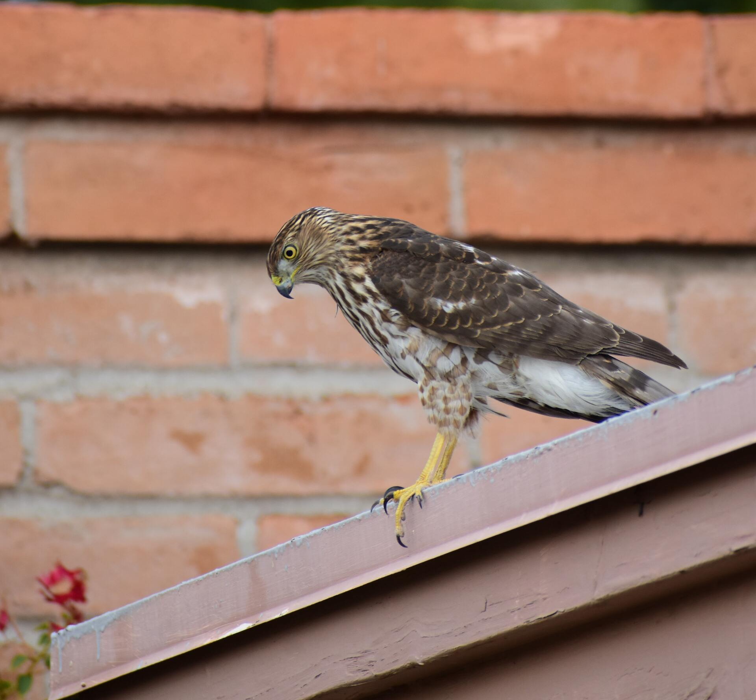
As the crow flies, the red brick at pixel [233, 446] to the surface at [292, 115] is 0.26 m.
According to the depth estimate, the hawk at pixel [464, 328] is 0.92 m from the camera.
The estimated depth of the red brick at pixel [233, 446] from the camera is 1.10 m.
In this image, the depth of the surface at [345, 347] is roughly 1.12 m.
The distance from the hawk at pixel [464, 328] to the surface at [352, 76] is 0.27 m.
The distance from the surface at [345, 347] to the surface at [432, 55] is 0.23 m.
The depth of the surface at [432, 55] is 1.11 m.
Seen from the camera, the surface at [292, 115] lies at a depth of 1.12 m.
